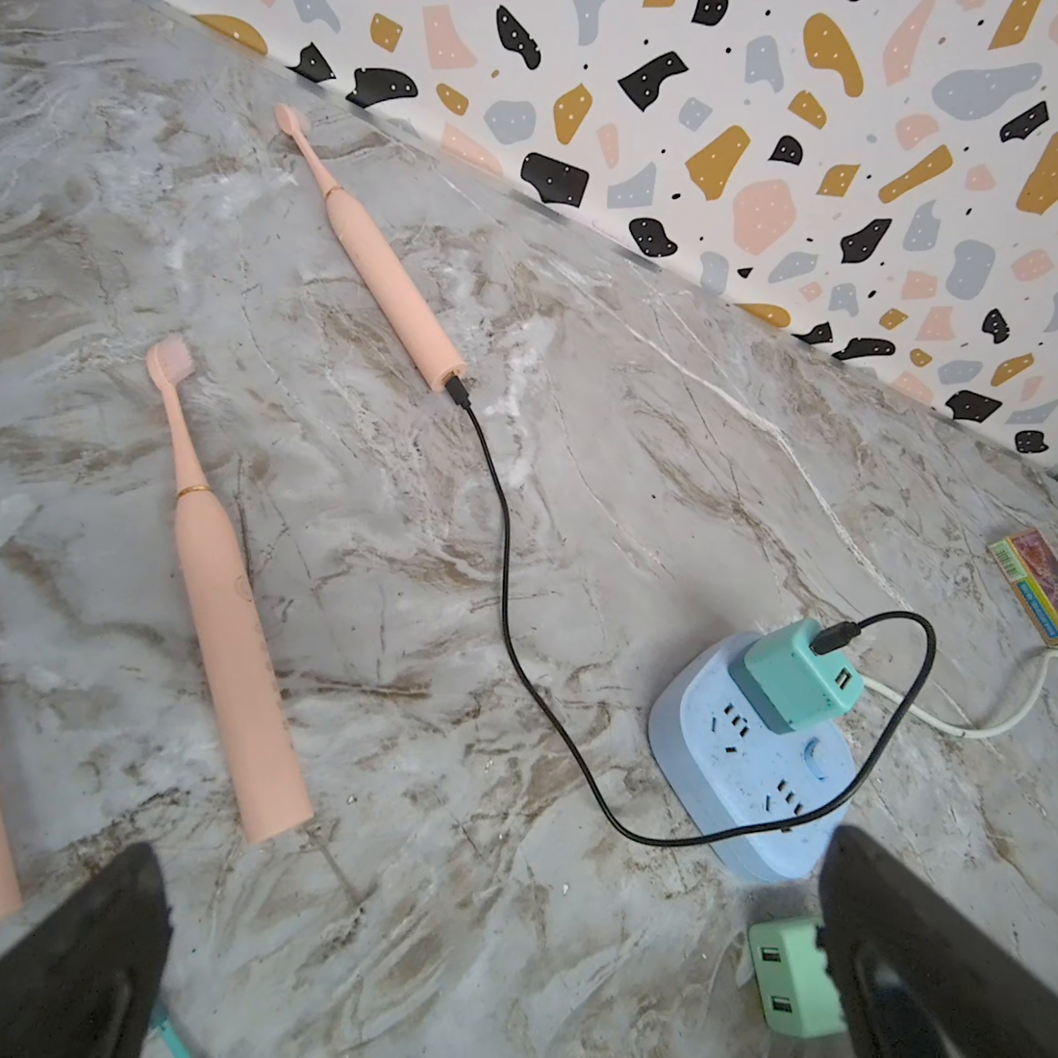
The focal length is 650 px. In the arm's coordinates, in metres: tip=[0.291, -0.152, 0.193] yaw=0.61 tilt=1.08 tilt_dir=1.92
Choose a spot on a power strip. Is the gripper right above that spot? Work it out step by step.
Power strip: pixel (750, 755)
Where the gripper would land: (267, 907)
Gap right in the picture ≈ 0.215 m
Gap up in the picture ≈ 0.062 m
Picture right, in the arm's axes = (cos(yaw), sin(yaw)) = (cos(0.61), sin(0.61)) = (0.820, 0.573)
Picture up, in the arm's axes = (-sin(yaw), cos(yaw)) = (-0.573, 0.820)
Move = gap right * picture right + gap up * picture up = 0.215 * (0.820, 0.573) + 0.062 * (-0.573, 0.820) = (0.141, 0.174) m
Target = tip + move = (0.291, -0.152) + (0.141, 0.174) = (0.432, 0.022) m
Length of the move = sqrt(0.141^2 + 0.174^2) = 0.224 m
Lined up (within 0.02 m)? 0.224 >= 0.02, so no
